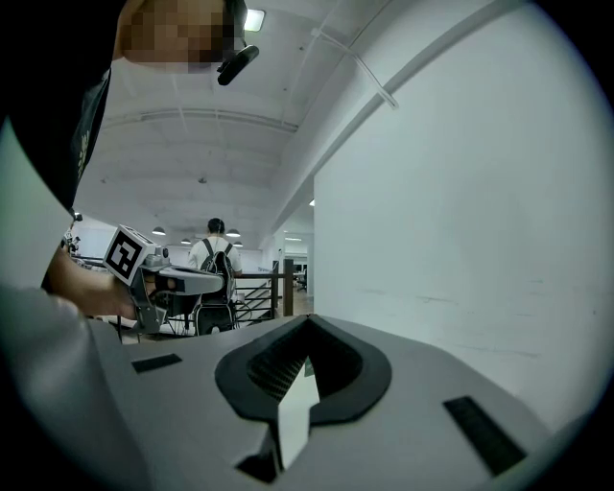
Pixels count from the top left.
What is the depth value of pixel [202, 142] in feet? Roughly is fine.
Roughly 7ft.
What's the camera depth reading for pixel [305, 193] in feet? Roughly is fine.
Roughly 6ft.
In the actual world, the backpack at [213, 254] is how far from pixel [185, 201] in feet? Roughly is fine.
Roughly 17ft.
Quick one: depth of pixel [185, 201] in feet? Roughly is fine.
Roughly 15ft.
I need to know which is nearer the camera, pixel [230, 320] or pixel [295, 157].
Pixel [230, 320].
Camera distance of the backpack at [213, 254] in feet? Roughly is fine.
Roughly 4ft.
